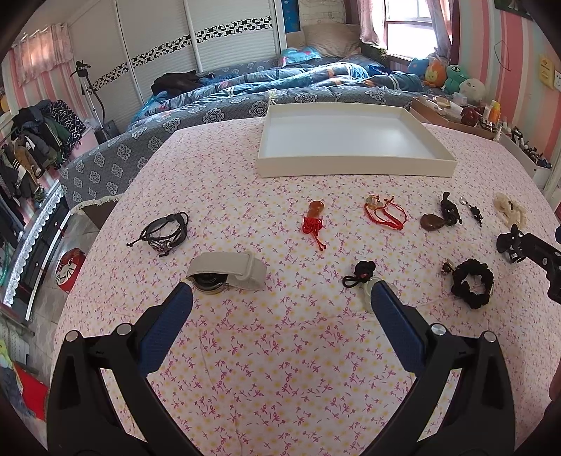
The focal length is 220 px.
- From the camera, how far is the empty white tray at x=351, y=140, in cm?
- The empty white tray at x=351, y=140 appears at a camera distance of 36.4 cm.
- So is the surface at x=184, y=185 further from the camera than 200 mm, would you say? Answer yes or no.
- yes
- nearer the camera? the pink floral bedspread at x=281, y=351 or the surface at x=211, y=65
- Between the pink floral bedspread at x=281, y=351 and the surface at x=211, y=65, the one closer to the camera is the pink floral bedspread at x=281, y=351.
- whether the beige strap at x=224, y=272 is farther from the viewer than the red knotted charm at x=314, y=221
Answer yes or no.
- no
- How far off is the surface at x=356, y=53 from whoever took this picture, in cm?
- From the viewpoint of this photo, the surface at x=356, y=53 is 166.9 cm away.
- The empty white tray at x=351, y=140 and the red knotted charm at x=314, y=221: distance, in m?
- A string stretched from the empty white tray at x=351, y=140 to the red knotted charm at x=314, y=221 would measure 0.220 m.
